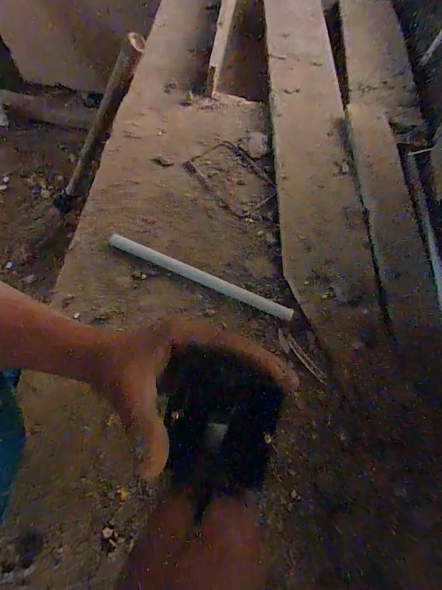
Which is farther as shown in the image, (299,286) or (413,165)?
(413,165)

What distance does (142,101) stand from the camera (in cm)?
57.2

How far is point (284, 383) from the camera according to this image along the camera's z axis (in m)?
0.407

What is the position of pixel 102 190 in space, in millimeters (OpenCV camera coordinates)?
(-188, -165, 482)

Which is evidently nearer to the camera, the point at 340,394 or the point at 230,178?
the point at 340,394

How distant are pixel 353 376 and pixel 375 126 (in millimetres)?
456

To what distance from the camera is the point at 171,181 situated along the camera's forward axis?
509 millimetres

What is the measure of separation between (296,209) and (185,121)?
0.267m

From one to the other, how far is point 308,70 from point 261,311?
530 mm

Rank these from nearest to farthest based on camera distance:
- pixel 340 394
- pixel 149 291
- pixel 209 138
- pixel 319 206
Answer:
pixel 340 394
pixel 149 291
pixel 319 206
pixel 209 138

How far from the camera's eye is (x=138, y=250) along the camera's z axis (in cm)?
44.4

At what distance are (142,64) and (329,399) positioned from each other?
2.350 feet

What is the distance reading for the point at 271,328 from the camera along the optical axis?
1.405 feet

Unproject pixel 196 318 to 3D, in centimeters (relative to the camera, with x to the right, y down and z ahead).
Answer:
(-3.5, 3.3, 43.1)

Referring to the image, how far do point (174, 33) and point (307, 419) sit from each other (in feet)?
2.749

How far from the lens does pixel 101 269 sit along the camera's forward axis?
42.9 cm

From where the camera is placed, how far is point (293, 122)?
0.557m

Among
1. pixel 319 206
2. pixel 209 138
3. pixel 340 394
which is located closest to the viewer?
pixel 340 394

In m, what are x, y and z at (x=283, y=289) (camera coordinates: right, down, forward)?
(0.091, -0.008, 0.442)

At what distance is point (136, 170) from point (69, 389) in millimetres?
354

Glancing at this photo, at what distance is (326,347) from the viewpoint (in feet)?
1.353

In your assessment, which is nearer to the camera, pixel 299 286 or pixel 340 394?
pixel 340 394

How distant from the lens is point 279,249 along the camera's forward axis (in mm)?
470
